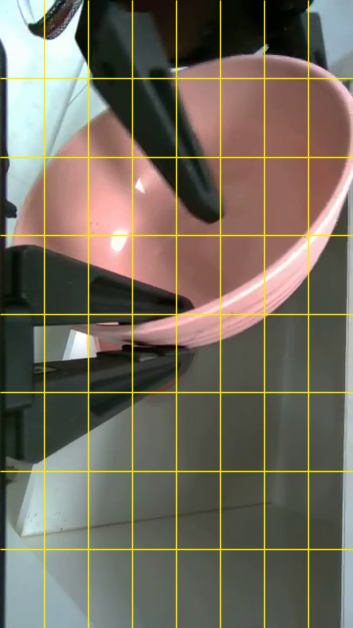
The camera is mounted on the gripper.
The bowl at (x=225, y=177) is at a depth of 6.5 inches.
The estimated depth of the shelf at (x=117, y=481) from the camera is 15.1 inches.
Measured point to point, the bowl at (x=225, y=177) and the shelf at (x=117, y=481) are 14.2 inches apart.
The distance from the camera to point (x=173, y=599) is 10.4 inches.
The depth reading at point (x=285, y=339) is 26.7 inches.
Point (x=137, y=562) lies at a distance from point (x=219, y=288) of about 12.3 inches.
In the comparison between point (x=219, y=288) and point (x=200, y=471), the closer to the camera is point (x=219, y=288).
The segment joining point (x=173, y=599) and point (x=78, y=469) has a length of 6.1 inches.
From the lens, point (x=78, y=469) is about 14.0 inches away.
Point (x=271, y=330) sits 25.5 inches from the camera.
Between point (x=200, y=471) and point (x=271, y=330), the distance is 12.1 inches.
